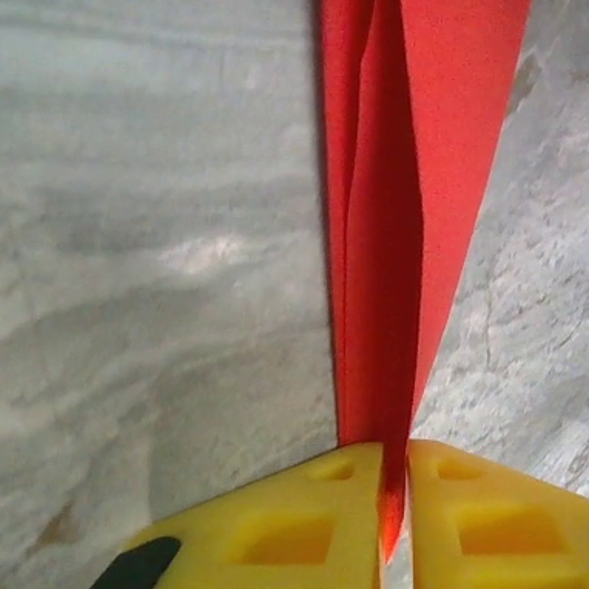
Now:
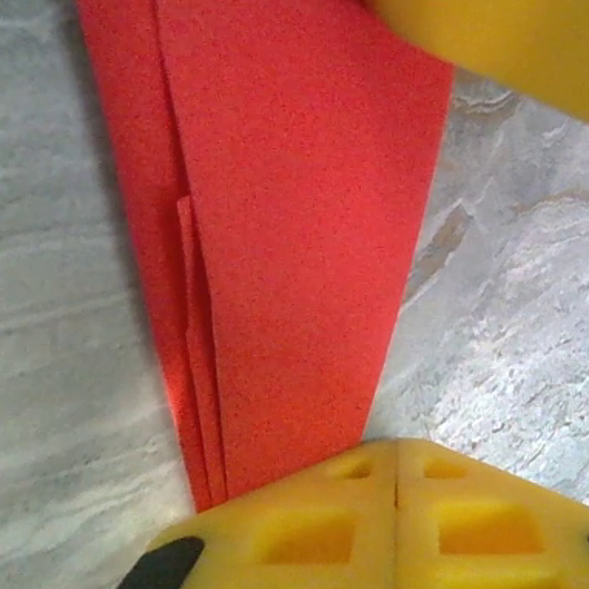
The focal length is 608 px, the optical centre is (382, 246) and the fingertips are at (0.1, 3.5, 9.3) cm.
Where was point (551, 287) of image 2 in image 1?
out of view
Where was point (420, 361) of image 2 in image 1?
[489, 203]
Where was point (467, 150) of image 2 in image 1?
[544, 1]
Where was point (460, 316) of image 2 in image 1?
[523, 169]
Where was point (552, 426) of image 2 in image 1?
[580, 315]
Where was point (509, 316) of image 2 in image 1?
[559, 185]
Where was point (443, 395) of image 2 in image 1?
[503, 247]
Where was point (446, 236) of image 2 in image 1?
[521, 81]
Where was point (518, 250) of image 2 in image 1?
[572, 119]
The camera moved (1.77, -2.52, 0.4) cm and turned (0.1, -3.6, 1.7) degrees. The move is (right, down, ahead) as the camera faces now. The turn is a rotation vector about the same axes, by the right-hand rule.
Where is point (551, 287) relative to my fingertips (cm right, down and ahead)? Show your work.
Match in image 1: out of view, so can't triangulate
Depth by eye ≈ 11.7 cm
Right of the camera = (x - centre x) × depth / focal length = (551 - 382) × 11.7 / 608 = 3.3 cm
Down from the camera = (y - centre y) × depth / focal length = (287 - 246) × 11.7 / 608 = 0.8 cm
From the fingertips = (right, down, depth) - fingertips = (3.3, 0.8, 11.7) - (0.1, 3.5, 9.3) = (3.2, -2.7, 2.4) cm
Between the fingers? no
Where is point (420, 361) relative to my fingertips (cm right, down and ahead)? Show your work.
Match in image 1: (489, 203)
Lens distortion: small
With the camera's turn undone = (489, 203) rotated by (-0.1, 3.6, -1.7) degrees = (528, 200)
Parallax in y = 200 - 361 = -161 px
Pixels from centre = 200 - 246 = -46 px
Depth = (focal length × move down - pixels from centre × move ahead) / parallax = (608 × (-2.52) - (-46) × 0.4) / (-161) = (-1532.16 - (-18.4)) / (-161) = -1513.76 / (-161) = 9.4 cm
Right of the camera = (x - centre x) × depth / focal length = (420 - 382) × 9.4 / 608 = 0.6 cm
Down from the camera = (y - centre y) × depth / focal length = (361 - 246) × 9.4 / 608 = 1.8 cm
From the fingertips = (right, down, depth) - fingertips = (0.6, 1.8, 9.4) - (0.1, 3.5, 9.3) = (0.5, -1.7, 0.1) cm
Between the fingers? maybe
